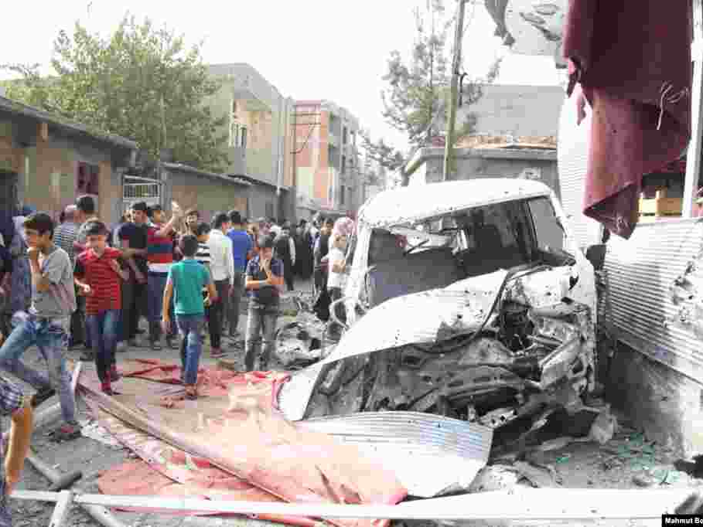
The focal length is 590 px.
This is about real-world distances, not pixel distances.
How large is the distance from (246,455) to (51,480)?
1.21 metres

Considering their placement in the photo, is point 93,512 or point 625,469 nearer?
point 93,512

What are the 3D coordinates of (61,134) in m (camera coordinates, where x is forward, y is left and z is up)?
(12.00, 5.83, 2.60)

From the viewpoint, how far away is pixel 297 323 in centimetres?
899

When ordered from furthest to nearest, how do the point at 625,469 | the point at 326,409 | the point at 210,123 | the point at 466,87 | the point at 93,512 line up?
the point at 210,123 > the point at 466,87 > the point at 326,409 > the point at 625,469 > the point at 93,512

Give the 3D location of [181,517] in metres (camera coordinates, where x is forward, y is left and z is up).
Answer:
(3.45, 0.99, -1.47)

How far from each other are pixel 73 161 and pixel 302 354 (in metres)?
7.86

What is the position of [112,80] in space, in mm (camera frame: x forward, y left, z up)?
(22634, 9068, 6943)

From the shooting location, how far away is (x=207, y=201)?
21.6 meters

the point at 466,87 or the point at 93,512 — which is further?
the point at 466,87

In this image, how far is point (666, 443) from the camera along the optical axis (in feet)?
14.4

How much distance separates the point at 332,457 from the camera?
4.00m

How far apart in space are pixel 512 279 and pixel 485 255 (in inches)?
72.8

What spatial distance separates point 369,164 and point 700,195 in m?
24.3

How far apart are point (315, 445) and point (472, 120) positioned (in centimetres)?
1871

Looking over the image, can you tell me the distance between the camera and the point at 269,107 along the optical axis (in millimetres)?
35213

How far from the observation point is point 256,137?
35.1 metres

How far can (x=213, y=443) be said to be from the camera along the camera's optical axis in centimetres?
442

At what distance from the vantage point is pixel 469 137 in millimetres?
19317

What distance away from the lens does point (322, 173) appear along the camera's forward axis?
5178 cm

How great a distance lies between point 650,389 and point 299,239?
1356 centimetres

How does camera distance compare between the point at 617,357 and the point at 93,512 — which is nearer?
the point at 93,512

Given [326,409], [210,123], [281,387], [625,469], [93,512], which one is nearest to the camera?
[93,512]
